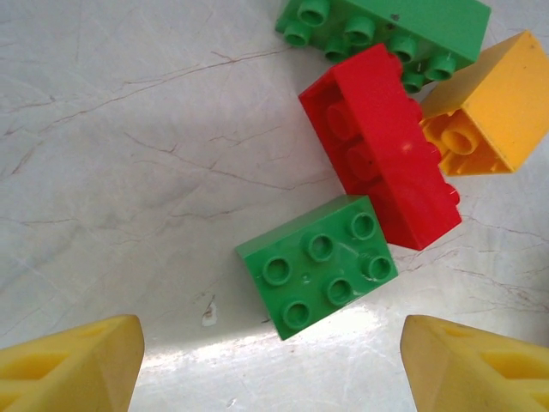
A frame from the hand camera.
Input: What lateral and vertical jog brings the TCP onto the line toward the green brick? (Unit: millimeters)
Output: 15 mm right / 6 mm up
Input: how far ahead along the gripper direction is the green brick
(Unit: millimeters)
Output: About 23 mm
